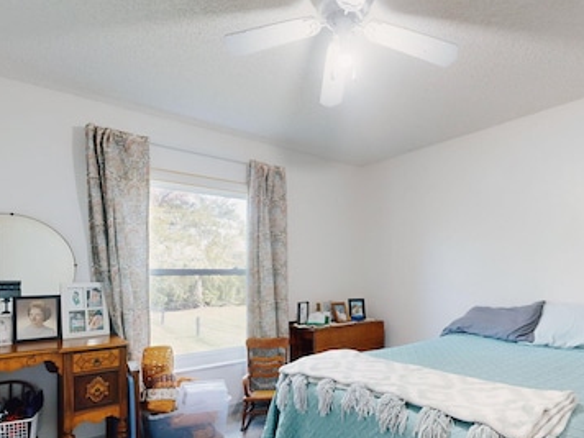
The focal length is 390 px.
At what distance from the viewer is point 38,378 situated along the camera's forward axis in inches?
105

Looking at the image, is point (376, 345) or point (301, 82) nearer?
point (301, 82)

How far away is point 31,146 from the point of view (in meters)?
2.90

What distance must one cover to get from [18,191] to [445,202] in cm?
328

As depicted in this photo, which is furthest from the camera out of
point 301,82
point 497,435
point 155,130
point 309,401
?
point 155,130

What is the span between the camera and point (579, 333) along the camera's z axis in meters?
2.23

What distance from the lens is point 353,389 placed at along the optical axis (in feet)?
5.23

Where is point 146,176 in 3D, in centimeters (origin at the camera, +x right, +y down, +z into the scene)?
(-105, -28, 316)

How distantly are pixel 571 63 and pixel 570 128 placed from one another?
0.67 m

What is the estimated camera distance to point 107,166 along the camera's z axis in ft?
9.83

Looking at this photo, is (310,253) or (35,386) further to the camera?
(310,253)

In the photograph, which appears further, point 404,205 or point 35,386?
point 404,205

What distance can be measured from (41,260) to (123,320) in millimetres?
641

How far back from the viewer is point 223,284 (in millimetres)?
3595

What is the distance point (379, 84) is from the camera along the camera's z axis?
262 cm

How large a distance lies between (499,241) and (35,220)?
341cm

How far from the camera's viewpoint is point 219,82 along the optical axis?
2.73 metres

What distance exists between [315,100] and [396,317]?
2303 mm

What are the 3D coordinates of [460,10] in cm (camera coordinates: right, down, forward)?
(80, -95, 189)

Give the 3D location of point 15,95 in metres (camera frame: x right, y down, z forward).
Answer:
(-1.74, -0.74, 2.90)

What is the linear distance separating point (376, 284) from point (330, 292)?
525 millimetres

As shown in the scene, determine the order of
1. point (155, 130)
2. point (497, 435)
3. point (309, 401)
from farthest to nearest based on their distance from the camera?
point (155, 130), point (309, 401), point (497, 435)

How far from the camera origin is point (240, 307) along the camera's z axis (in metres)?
3.63
